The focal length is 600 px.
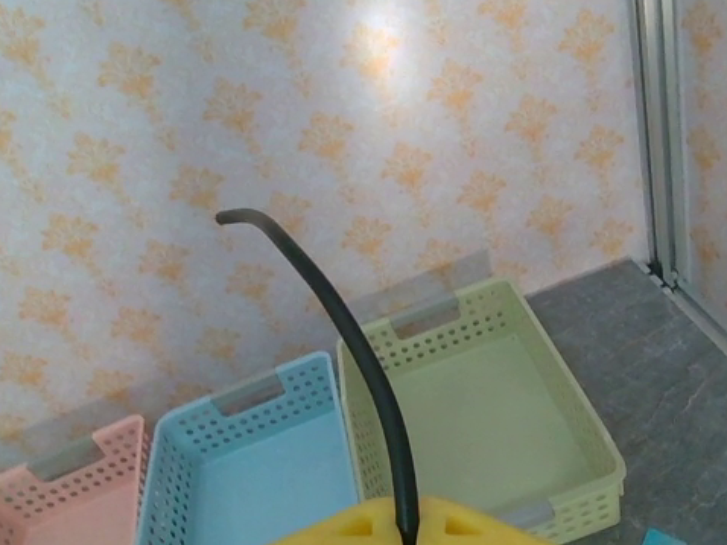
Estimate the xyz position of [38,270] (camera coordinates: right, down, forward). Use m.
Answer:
(-0.342, -0.002, 0.658)

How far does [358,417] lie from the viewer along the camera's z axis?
23.56 inches

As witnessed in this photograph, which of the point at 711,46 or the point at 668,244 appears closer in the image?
the point at 711,46

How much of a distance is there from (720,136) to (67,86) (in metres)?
0.62

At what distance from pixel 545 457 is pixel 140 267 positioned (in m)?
0.47

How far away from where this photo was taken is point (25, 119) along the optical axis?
582mm

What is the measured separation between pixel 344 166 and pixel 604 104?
294mm

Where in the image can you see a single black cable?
(356, 349)

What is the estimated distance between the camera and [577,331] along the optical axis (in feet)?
2.19

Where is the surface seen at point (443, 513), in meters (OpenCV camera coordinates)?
(0.011, 0.034, 0.081)

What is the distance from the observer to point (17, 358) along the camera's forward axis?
70.8cm

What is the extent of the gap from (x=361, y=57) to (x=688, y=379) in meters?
0.45

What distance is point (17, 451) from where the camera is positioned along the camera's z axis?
775 mm

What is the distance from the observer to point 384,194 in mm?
665

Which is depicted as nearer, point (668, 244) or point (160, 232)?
point (160, 232)

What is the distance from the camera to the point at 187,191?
25.03 inches

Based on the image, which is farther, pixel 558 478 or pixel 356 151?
pixel 356 151

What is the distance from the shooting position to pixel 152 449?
63.8 cm
